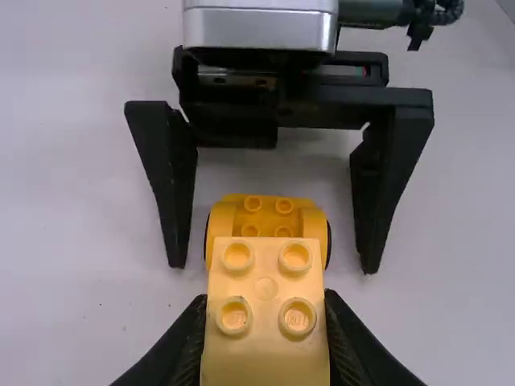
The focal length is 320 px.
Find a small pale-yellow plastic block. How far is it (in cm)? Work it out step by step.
Pixel: (265, 339)
Opposite edges: (207, 311), (324, 311)
Size in pixels = 324 - 207 = 117 px
True size ~ 3.0 cm
Distance = focal length * true size / size in pixels = 320 * 3.0 / 117 = 8.2 cm
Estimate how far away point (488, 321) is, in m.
0.158
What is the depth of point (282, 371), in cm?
7.5
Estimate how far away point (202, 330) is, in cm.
7.7
